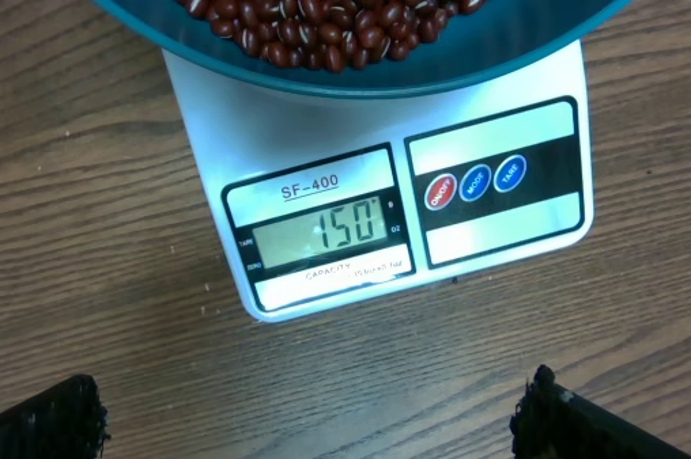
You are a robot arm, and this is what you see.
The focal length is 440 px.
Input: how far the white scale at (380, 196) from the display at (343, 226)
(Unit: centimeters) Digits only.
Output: 1.9
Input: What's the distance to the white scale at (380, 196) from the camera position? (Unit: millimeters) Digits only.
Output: 176
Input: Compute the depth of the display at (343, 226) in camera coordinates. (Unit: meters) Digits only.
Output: 0.179
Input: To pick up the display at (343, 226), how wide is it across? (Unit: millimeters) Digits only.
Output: 17
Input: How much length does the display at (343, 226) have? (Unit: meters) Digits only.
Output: 0.052
